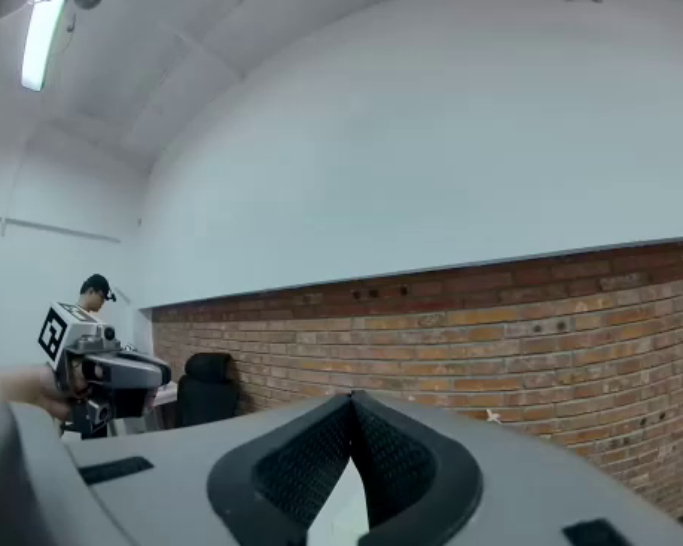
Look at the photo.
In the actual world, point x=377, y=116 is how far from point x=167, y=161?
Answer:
approx. 222.6cm
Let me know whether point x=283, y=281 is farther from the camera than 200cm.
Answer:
no
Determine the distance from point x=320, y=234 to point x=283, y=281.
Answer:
approx. 24.9cm
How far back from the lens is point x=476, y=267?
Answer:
approx. 71.1cm
